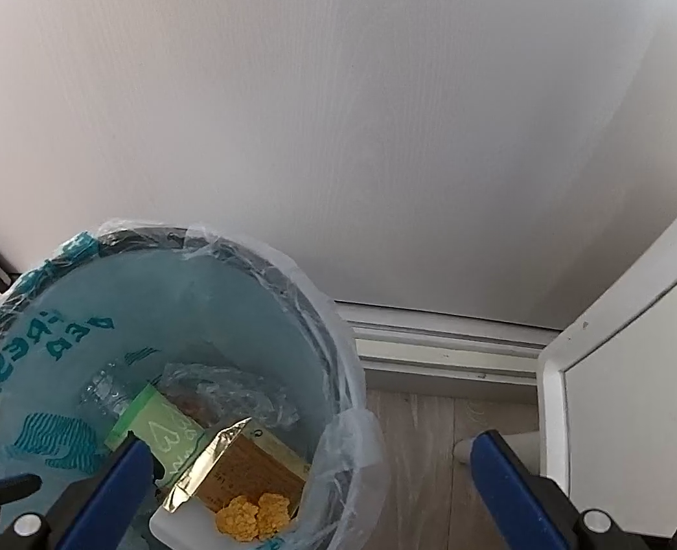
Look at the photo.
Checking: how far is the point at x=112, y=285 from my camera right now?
26.1 cm

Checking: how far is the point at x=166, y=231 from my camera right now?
24.3 cm

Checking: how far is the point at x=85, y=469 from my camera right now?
26.8 cm

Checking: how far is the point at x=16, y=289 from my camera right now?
20.7 cm

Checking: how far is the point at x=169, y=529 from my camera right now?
25.1 cm

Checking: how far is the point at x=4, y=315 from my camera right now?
19.9 cm

